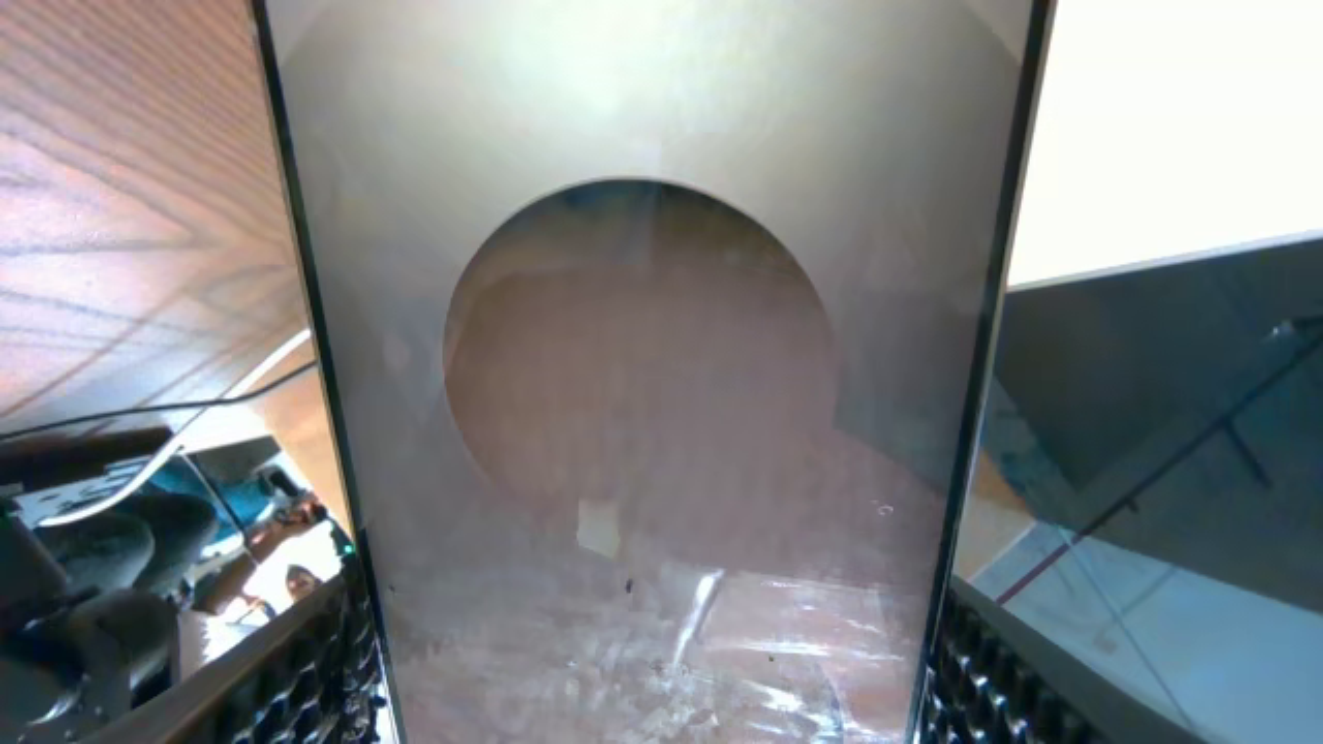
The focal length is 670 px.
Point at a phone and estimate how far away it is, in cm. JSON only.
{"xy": [654, 203], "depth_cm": 7.2}
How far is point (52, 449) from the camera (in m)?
0.431
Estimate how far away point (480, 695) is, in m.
0.094
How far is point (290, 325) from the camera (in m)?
0.532
